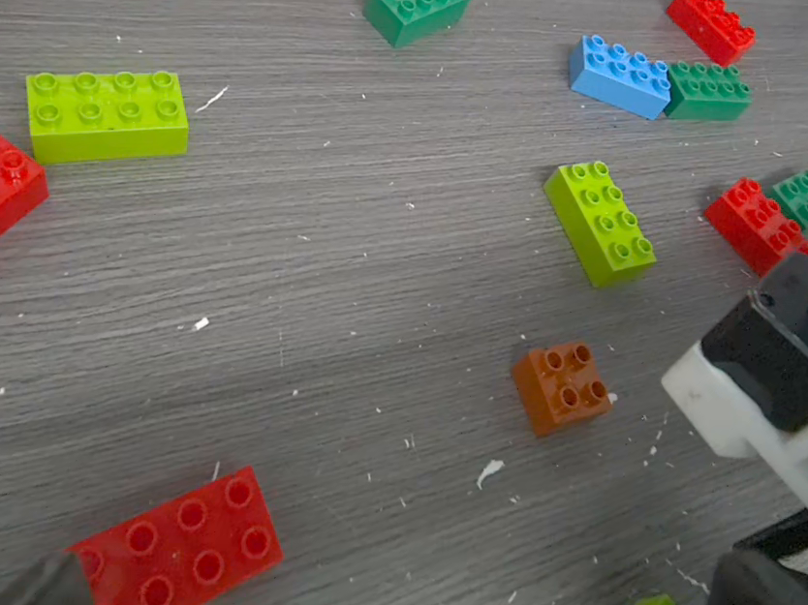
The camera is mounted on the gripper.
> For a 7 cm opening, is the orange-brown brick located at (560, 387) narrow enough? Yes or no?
Yes
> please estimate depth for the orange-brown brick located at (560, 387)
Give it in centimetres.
28.4
